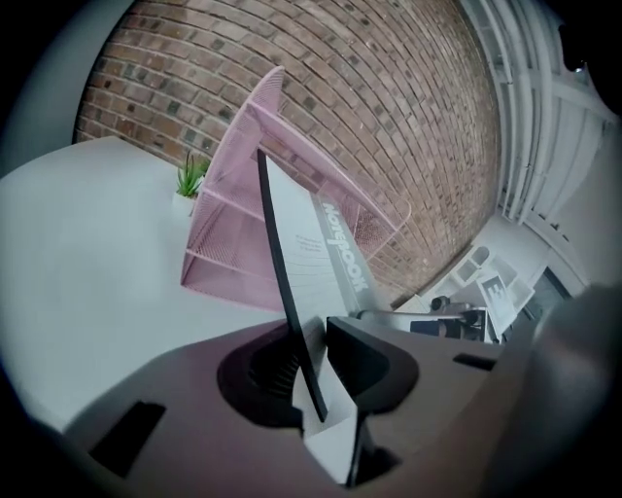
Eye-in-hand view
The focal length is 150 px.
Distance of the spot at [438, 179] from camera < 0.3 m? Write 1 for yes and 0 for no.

0

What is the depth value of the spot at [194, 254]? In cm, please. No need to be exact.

14 cm.

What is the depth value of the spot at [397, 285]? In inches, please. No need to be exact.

55 in.

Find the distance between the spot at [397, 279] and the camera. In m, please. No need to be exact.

1.31 m.

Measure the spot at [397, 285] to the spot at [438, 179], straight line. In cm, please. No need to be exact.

110 cm.

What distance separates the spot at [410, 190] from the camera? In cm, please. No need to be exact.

67 cm.

